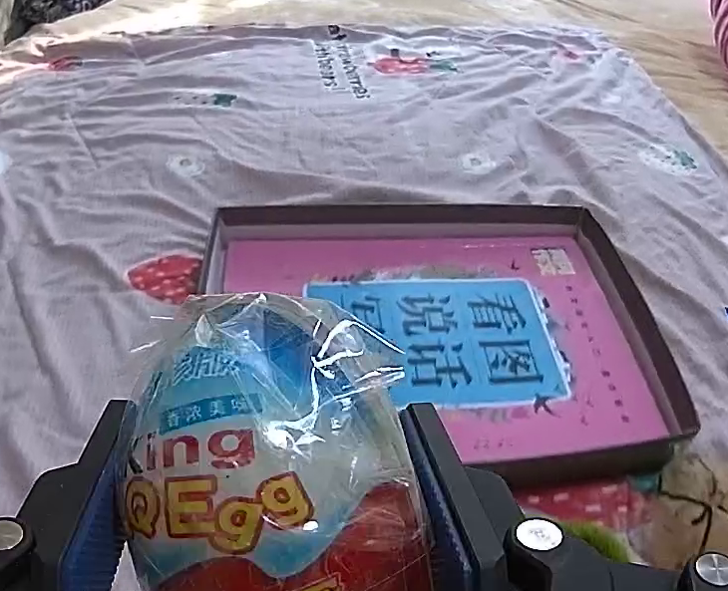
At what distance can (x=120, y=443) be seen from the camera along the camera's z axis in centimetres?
9.4

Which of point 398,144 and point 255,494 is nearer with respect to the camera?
point 255,494

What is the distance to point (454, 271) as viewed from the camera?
0.463 meters

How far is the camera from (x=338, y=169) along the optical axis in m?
0.549

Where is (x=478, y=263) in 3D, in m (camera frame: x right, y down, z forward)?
(0.088, -0.024, 0.470)

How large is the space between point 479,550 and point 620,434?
321mm

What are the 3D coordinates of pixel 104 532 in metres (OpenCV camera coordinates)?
(-0.039, 0.037, 0.084)

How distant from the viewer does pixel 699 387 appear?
39.0cm

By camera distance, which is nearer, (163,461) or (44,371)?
(163,461)

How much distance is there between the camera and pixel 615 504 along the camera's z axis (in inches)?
12.72

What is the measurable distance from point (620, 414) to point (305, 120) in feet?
1.376

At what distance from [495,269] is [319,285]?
135 mm

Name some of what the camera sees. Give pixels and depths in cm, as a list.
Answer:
- wrapped chocolate egg (277, 501): 8.2 cm
- shallow dark tray (655, 332): 38.8 cm

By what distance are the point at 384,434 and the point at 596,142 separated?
61.2cm

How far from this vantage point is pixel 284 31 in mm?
818

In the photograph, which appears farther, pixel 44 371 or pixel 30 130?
pixel 30 130

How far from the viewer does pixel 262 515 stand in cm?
8.0

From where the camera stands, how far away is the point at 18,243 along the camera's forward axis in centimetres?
45.0
